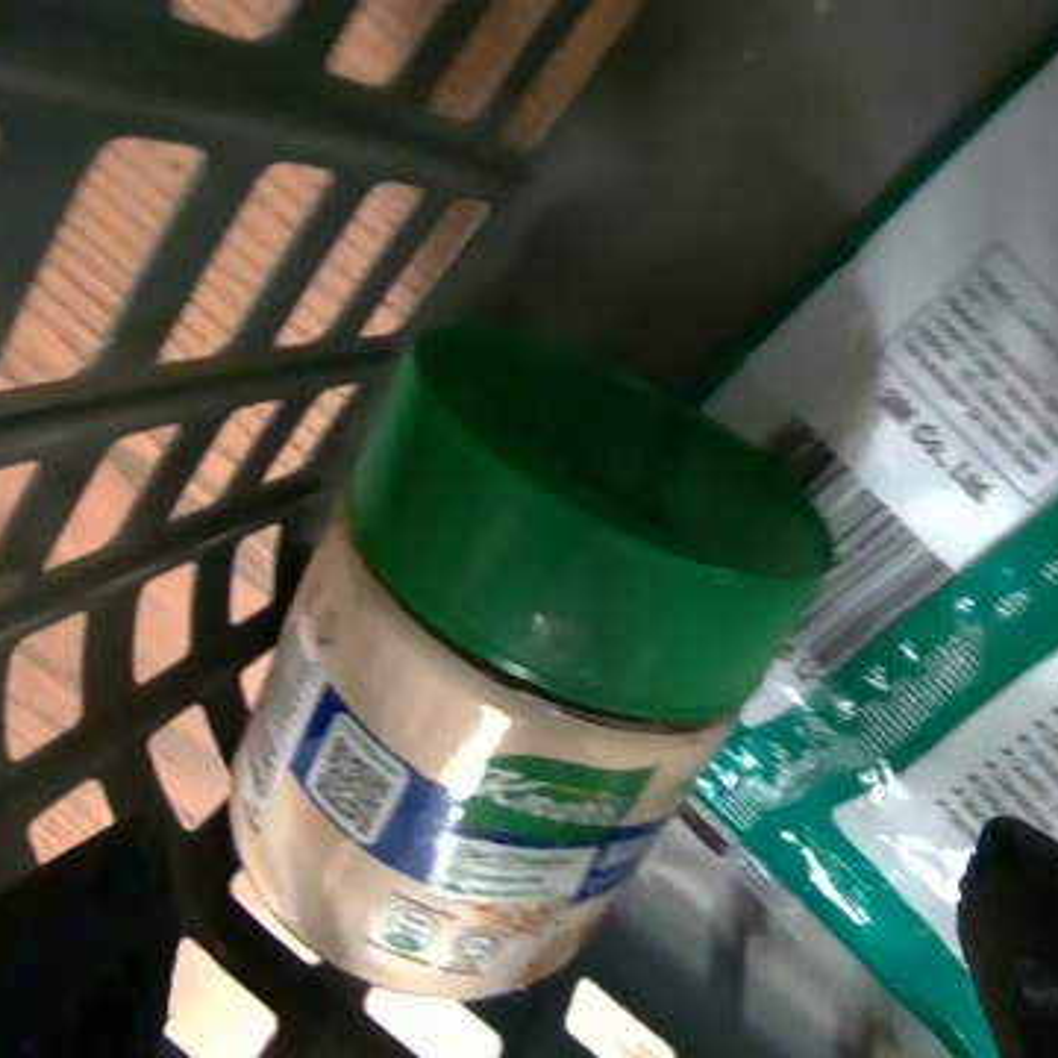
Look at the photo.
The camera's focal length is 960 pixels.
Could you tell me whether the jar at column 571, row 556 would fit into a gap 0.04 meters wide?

No

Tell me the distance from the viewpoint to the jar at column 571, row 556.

Roughly 10.5 centimeters.

